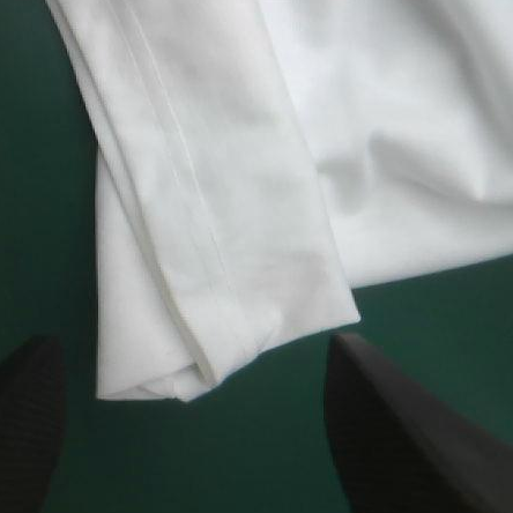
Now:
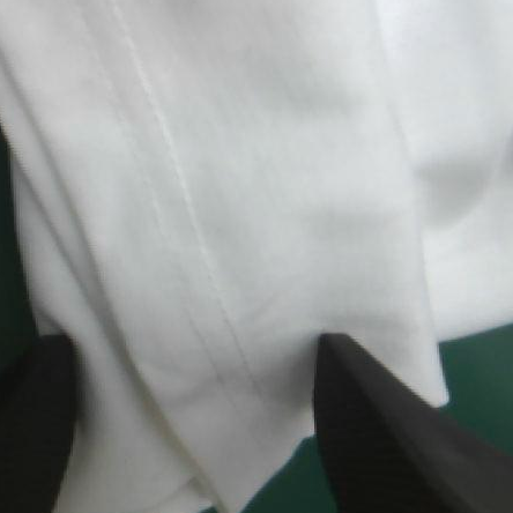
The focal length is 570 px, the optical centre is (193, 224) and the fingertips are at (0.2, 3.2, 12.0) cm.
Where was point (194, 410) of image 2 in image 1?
[194, 300]
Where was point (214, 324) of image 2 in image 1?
[206, 241]
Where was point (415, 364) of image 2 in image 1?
[332, 284]
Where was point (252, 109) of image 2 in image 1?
[225, 122]
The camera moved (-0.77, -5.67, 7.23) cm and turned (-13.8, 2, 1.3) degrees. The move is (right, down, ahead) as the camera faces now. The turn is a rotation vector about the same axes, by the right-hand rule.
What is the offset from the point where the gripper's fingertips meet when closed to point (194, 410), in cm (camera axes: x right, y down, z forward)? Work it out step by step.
Match in image 1: (194, 300)
Lens distortion: small
Without the rotation = (194, 300) rotated by (13.8, -2, -1.3) degrees = (174, 162)
Shift in y = 162 − 410 = -248 px
Pixels from centre = 162 − 224 = -62 px
Depth = (focal length × move down − pixels from centre × move ahead) ÷ shift = (570 × (-5.67) − (-62) × 7.23) ÷ (-248) = (-3231.9 − (-448.26)) ÷ (-248) = -2783.64 ÷ (-248) = 11.2 cm
Right of the camera = (x − centre x) × depth ÷ focal length = (194 − 193) × 11.2 ÷ 570 = 0.0 cm
Down from the camera = (y − centre y) × depth ÷ focal length = (410 − 224) × 11.2 ÷ 570 = 3.7 cm
From the fingertips = (right, down, depth) − fingertips = (0.0, 3.7, 11.2) − (0.2, 3.2, 12.0) = (-0.2, 0.5, -0.8) cm
Between the fingers? yes
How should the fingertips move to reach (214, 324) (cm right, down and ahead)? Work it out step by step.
Match in image 1: (206, 241)
Lens distortion: small
Without the rotation = (206, 241) rotated by (13.8, -2, -1.3) degrees = (185, 102)
Shift in y = 102 − 324 = -222 px
Pixels from centre = 102 − 224 = -122 px
Depth = (focal length × move down − pixels from centre × move ahead) ÷ shift = (570 × (-5.67) − (-122) × 7.23) ÷ (-222) = (-3231.9 − (-882.06)) ÷ (-222) = -2349.84 ÷ (-222) = 10.6 cm
Right of the camera = (x − centre x) × depth ÷ focal length = (214 − 193) × 10.6 ÷ 570 = 0.4 cm
Down from the camera = (y − centre y) × depth ÷ focal length = (324 − 224) × 10.6 ÷ 570 = 1.9 cm
From the fingertips = (right, down, depth) − fingertips = (0.4, 1.9, 10.6) − (0.2, 3.2, 12.0) = (0.2, -1.3, -1.4) cm
Between the fingers? maybe
